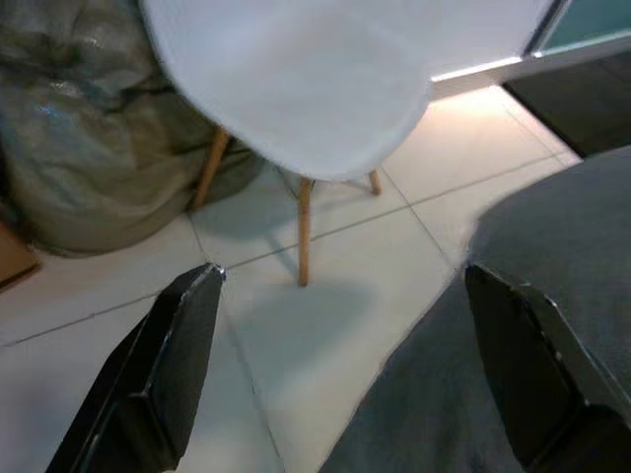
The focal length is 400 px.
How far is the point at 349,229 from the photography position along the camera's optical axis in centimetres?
103.5

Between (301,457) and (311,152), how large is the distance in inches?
22.59

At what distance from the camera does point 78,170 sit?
0.707 m

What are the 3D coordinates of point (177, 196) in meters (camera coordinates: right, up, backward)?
(-0.291, 0.081, -0.858)

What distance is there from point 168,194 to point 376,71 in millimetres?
477

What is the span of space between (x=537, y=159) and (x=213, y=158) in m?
0.970

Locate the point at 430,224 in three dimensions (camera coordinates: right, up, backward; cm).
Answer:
(30.1, 2.8, -106.4)

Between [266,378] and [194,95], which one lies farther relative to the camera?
[266,378]

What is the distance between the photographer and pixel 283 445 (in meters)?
0.781

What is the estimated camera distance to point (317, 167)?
601mm

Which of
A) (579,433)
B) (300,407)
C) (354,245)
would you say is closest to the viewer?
(579,433)

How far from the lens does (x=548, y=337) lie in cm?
7.5

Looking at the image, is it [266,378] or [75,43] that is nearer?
[75,43]

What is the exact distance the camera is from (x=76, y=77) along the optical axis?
651 millimetres

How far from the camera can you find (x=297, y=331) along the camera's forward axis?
888 millimetres

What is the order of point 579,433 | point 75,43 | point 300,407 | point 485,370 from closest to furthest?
point 579,433, point 485,370, point 75,43, point 300,407

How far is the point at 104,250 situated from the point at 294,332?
448 millimetres

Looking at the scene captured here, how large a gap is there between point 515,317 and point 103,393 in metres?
0.080

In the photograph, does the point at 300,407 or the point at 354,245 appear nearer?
the point at 300,407

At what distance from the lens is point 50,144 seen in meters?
0.681

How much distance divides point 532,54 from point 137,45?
1.285 metres

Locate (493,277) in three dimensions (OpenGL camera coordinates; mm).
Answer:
(43, -10, -97)

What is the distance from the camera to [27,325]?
81.6 cm
